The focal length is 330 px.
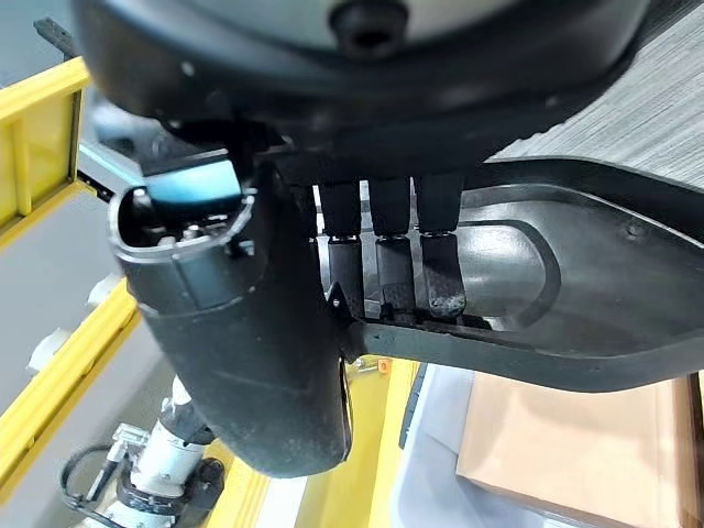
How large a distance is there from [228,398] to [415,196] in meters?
0.088

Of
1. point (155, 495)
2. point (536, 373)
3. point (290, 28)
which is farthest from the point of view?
point (155, 495)

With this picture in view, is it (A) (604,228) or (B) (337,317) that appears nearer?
(B) (337,317)

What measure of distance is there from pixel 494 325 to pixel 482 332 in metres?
0.034

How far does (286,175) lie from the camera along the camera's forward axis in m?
0.085

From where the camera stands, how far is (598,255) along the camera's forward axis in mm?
149

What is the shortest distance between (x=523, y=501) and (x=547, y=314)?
1.568ft

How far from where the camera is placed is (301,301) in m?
0.071

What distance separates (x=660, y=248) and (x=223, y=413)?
7.17 inches

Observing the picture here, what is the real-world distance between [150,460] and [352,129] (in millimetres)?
359

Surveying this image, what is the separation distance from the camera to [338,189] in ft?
0.374

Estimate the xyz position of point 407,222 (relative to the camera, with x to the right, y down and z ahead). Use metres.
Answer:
(0.020, -0.019, 0.121)

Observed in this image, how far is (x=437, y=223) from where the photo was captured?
0.118m

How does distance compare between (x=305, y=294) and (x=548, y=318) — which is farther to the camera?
(x=548, y=318)

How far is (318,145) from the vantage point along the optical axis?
0.200 feet

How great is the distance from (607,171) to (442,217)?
0.366 ft

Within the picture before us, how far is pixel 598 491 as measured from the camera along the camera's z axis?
367mm

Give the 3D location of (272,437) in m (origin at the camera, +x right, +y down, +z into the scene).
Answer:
(-0.019, 0.039, 0.079)

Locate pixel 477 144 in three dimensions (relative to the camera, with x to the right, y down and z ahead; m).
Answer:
(0.025, -0.026, 0.066)

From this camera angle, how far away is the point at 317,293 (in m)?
0.078

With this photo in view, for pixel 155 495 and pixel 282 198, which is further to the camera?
pixel 155 495

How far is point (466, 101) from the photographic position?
0.054 meters

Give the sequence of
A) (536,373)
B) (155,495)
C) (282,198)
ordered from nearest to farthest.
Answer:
(282,198)
(536,373)
(155,495)
